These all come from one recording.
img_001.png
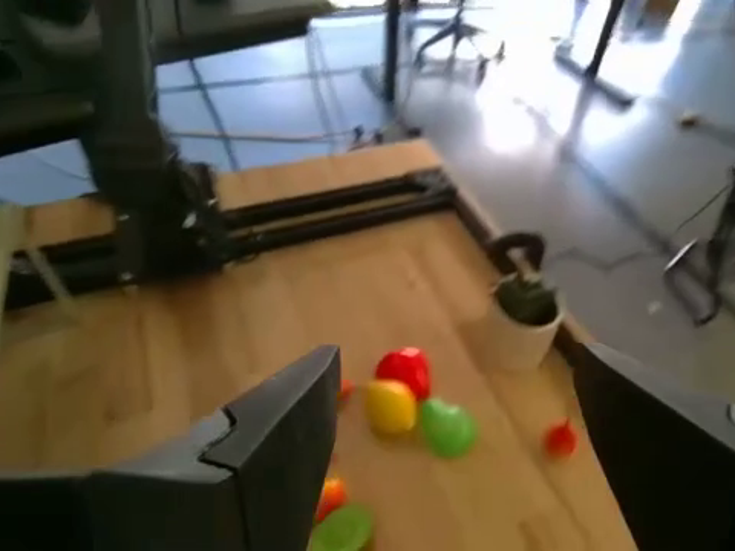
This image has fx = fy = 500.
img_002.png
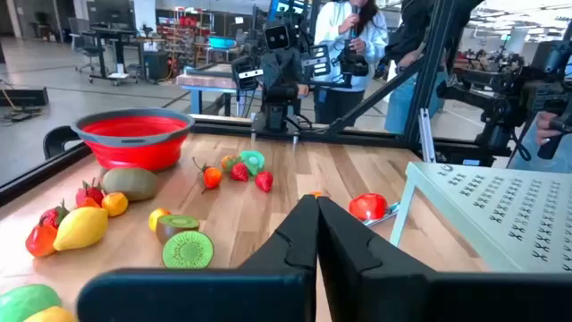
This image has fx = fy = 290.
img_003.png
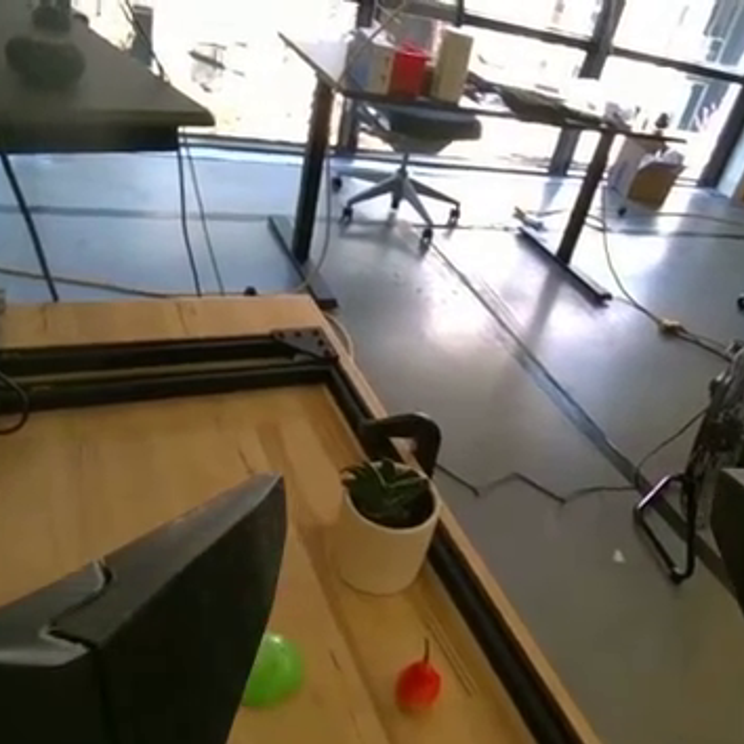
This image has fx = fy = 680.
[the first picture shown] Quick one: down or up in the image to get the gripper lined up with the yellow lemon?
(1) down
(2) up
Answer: (1)
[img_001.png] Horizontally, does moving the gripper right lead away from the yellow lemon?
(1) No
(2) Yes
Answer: (2)
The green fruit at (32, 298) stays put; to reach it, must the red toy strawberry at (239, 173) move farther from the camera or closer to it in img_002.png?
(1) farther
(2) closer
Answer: (2)
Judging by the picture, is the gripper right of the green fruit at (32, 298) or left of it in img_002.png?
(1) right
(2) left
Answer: (1)
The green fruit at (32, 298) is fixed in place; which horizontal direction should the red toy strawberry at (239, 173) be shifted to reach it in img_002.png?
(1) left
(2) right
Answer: (1)
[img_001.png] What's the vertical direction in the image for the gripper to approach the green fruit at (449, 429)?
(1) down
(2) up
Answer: (1)
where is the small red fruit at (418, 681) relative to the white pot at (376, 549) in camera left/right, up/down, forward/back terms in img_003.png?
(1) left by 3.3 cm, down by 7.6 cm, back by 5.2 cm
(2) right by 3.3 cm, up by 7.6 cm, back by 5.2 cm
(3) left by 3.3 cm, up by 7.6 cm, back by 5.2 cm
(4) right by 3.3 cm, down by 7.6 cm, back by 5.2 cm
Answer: (4)
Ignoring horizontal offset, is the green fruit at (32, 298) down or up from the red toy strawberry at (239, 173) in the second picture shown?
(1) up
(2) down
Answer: (2)
